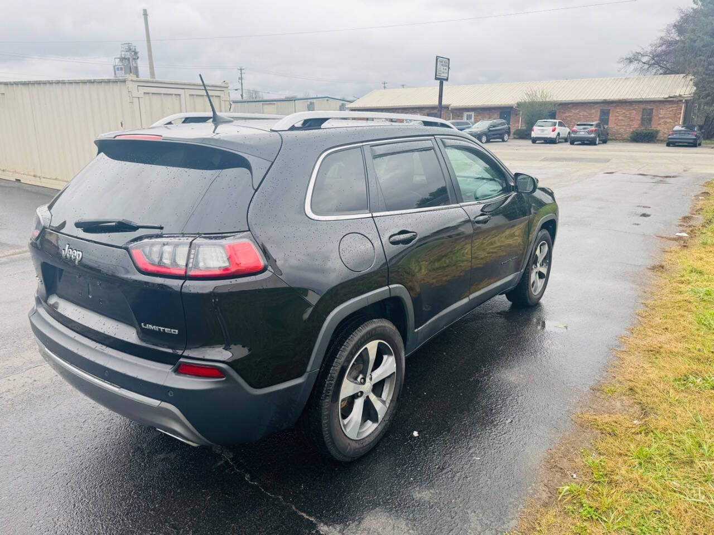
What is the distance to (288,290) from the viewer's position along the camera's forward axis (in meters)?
2.39

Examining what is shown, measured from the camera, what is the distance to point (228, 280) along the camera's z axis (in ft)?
7.35

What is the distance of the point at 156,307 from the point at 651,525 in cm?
240

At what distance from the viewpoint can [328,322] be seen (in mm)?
2566

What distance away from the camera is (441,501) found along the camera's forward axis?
8.77ft

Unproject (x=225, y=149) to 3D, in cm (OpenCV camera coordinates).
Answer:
(-61, -54, 250)

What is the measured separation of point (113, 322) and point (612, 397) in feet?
10.2

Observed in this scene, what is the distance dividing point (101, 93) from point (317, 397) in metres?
10.8

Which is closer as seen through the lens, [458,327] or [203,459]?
[203,459]

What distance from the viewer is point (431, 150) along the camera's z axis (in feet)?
12.1

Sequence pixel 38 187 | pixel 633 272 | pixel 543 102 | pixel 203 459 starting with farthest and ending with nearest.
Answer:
pixel 543 102, pixel 38 187, pixel 633 272, pixel 203 459

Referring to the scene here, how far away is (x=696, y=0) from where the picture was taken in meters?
39.6

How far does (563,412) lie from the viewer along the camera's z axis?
3465 millimetres

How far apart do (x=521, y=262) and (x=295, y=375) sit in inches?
114

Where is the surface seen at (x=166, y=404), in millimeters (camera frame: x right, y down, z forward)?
(-804, 578, 2283)

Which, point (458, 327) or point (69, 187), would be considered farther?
point (458, 327)

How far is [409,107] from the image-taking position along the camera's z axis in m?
51.2

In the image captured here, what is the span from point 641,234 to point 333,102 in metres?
57.3

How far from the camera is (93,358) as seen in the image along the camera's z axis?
2512 millimetres

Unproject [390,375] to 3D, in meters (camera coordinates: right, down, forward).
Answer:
(0.19, 0.63, 3.13)

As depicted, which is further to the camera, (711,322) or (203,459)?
(711,322)

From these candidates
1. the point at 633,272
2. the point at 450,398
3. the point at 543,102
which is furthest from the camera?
the point at 543,102

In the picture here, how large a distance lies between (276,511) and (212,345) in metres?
0.94
